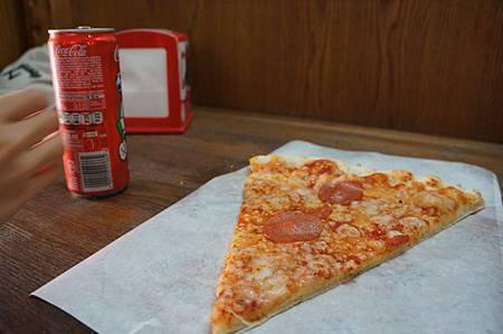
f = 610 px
depth of pixel column 20, row 152 (cm) = 41
camera depth of pixel column 271, row 218 (cm) = 49
the pepperoni slice seen at column 292, row 227 distance from lens (cm) = 48
